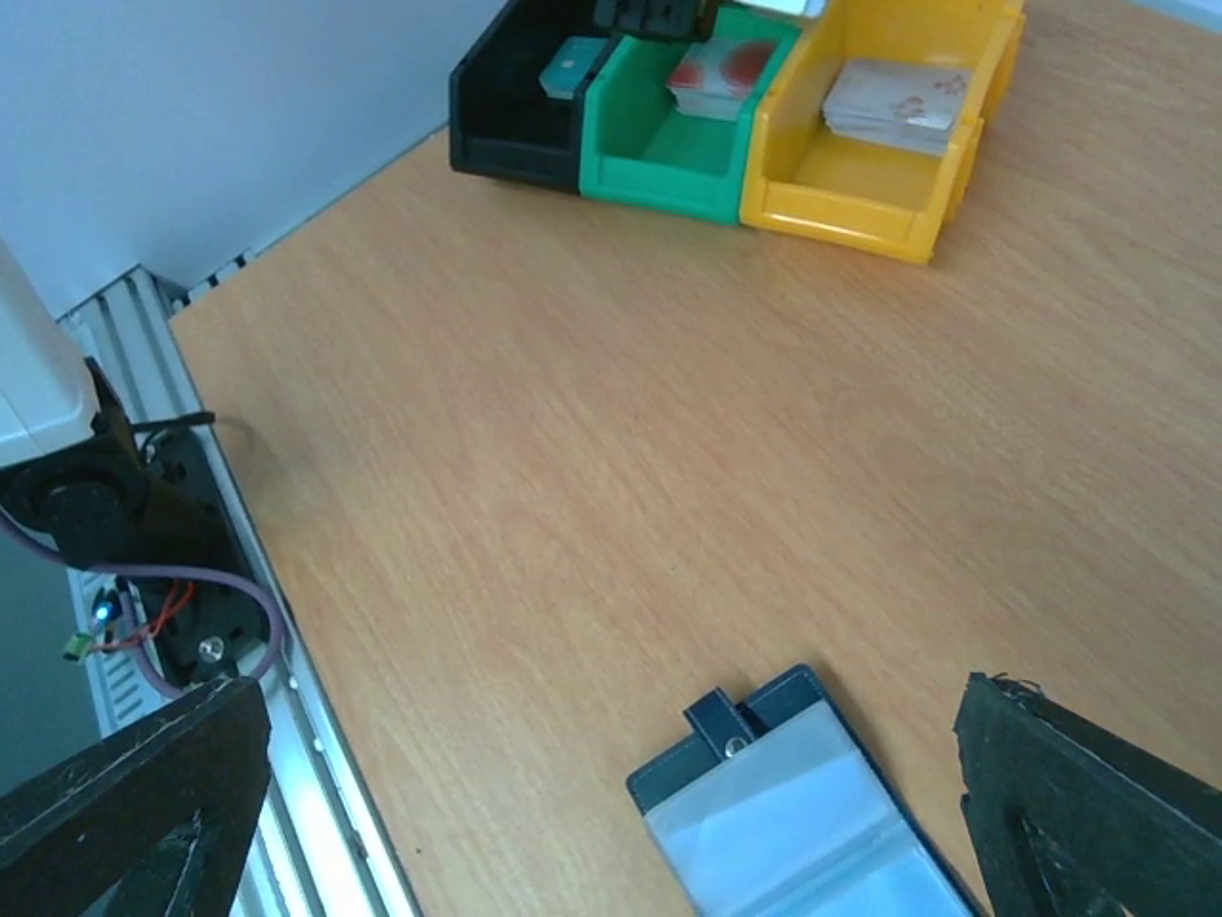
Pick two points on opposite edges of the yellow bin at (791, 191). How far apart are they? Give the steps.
True size ~ 12.2 cm
Opposite edges: (772, 87), (981, 134)
Apparent size = sqrt((981 - 772)**2 + (134 - 87)**2) = 214 px
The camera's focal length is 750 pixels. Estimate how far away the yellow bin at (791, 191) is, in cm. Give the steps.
Depth = focal length * true size / apparent size = 750 * 12.2 / 214 = 42.8 cm
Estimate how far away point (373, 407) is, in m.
0.526
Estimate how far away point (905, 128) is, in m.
0.491
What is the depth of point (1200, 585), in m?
0.342
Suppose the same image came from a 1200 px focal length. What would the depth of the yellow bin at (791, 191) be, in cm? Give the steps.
Depth = focal length * true size / apparent size = 1200 * 12.2 / 214 = 68.4 cm
